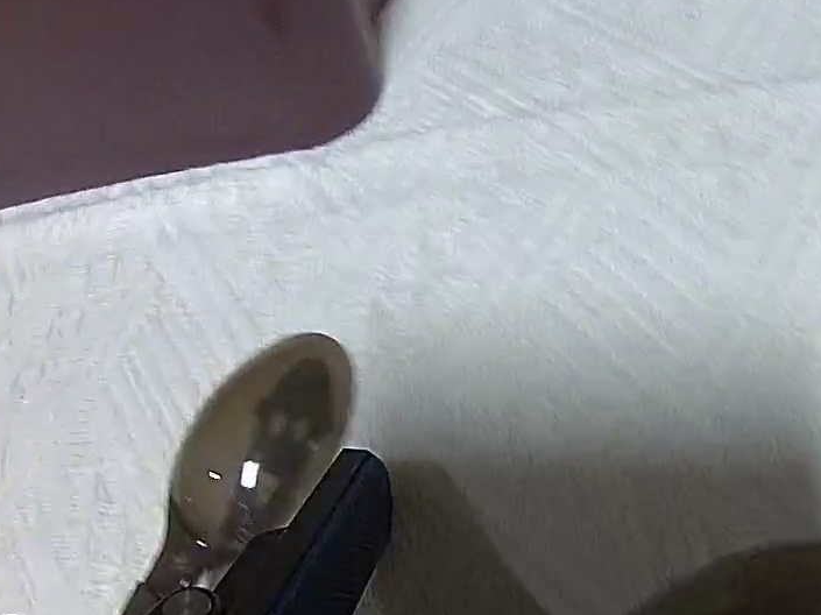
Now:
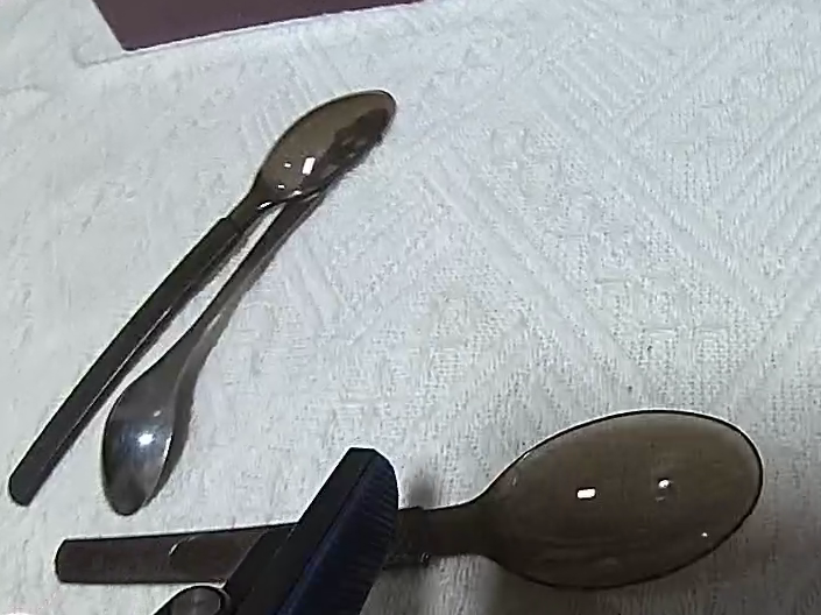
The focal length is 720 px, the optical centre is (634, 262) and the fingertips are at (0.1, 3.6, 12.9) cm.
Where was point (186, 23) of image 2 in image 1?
[10, 182]
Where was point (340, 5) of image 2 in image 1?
[208, 153]
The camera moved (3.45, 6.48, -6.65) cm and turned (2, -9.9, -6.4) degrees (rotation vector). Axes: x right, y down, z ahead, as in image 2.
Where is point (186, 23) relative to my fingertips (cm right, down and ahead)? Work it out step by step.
Match in image 1: (10, 182)
Lens distortion: too large to triangulate
Depth by eye ≈ 24.5 cm
Right of the camera ≈ -18.6 cm
Down from the camera ≈ -9.9 cm
Offset = (right, down, depth) - fingertips = (-18.6, -9.9, 24.5) - (0.1, 3.6, 12.9) = (-18.7, -13.5, 11.6) cm
Would the fingertips close on that exact spot? no
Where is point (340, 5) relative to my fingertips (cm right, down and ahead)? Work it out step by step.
Match in image 1: (208, 153)
Lens distortion: too large to triangulate
Depth by eye ≈ 24.1 cm
Right of the camera ≈ -11.0 cm
Down from the camera ≈ -9.6 cm
Offset = (right, down, depth) - fingertips = (-11.0, -9.6, 24.1) - (0.1, 3.6, 12.9) = (-11.1, -13.2, 11.2) cm
Would the fingertips close on that exact spot? no
